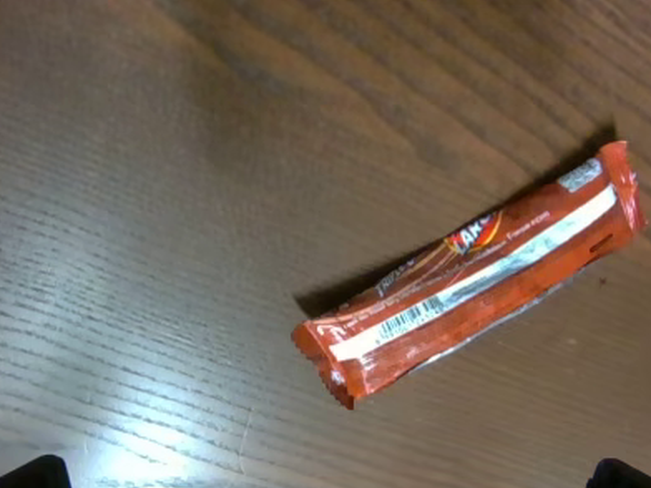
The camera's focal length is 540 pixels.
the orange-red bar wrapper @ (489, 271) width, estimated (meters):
0.047
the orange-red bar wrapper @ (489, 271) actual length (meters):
0.172
